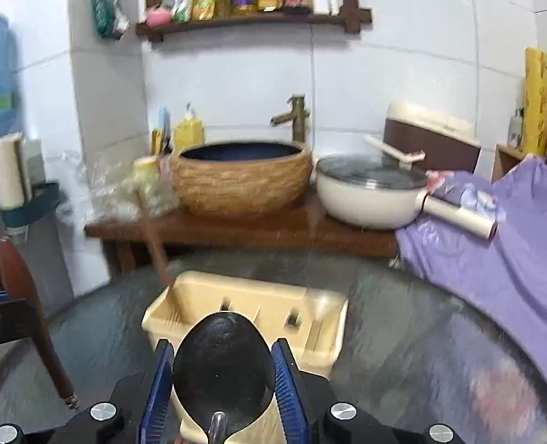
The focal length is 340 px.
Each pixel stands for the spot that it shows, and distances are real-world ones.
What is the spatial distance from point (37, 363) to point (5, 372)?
55 millimetres

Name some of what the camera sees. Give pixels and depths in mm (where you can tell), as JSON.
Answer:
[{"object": "round glass table", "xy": [439, 378]}, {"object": "dark metal spoon", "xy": [221, 383], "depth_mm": 102}, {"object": "brown stick-like utensil", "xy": [159, 252], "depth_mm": 250}]

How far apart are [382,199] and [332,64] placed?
1.838 ft

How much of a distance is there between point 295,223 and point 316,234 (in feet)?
0.232

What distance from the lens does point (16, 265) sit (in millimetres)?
117

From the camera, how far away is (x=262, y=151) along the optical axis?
1.048 metres

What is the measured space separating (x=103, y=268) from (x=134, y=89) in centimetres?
61.6

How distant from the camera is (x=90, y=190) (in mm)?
813

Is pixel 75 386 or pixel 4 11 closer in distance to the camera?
pixel 75 386

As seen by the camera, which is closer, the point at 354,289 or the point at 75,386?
the point at 75,386

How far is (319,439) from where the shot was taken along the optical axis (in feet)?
0.228

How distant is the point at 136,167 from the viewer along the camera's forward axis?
911mm

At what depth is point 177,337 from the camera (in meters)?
0.215

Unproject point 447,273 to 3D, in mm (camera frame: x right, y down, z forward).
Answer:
(374, 96, 642)

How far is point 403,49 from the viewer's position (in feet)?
3.130

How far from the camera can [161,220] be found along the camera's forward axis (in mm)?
812

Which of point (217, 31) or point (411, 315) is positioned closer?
point (411, 315)

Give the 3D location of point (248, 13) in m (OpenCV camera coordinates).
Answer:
(-0.051, -0.646, 0.892)
